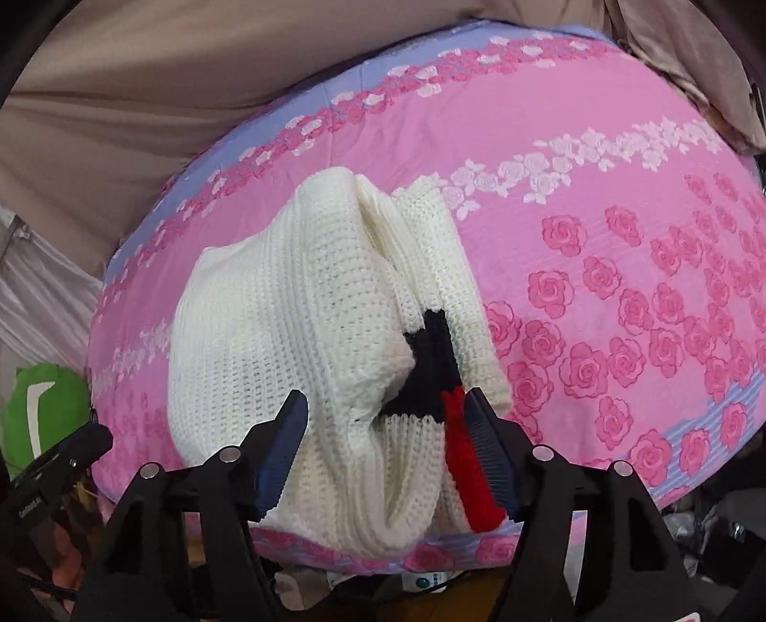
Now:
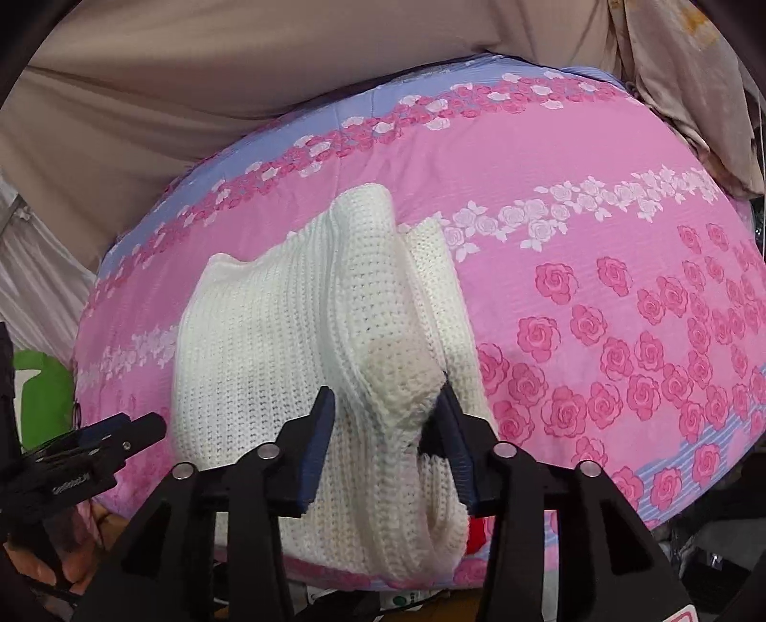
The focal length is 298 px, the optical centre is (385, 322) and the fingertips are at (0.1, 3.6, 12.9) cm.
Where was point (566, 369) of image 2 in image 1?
[582, 324]
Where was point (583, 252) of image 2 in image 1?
[590, 203]
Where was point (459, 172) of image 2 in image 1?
[454, 133]
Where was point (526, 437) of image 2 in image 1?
[545, 400]
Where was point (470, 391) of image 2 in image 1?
[479, 350]
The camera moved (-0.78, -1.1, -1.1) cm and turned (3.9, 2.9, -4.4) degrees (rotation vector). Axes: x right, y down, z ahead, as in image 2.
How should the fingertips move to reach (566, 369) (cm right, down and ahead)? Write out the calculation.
Same point in image 1: (582, 324)
Lens distortion: too large to triangulate
Estimated depth ≈ 17.9 cm
Right of the camera ≈ 12.7 cm
Down from the camera ≈ 3.3 cm
From the fingertips = (right, down, depth) - fingertips = (12.7, 3.3, 17.9) - (0.1, 3.6, 12.9) = (12.6, -0.3, 5.0) cm
Between the fingers? no
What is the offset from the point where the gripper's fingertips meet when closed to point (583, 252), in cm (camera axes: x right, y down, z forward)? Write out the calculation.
Same point in image 1: (590, 203)
Lens distortion: too large to triangulate
Estimated depth ≈ 20.9 cm
Right of the camera ≈ 17.1 cm
Down from the camera ≈ -6.0 cm
From the fingertips = (right, down, depth) - fingertips = (17.1, -6.0, 20.9) - (0.1, 3.6, 12.9) = (17.0, -9.6, 8.0) cm
Between the fingers? no
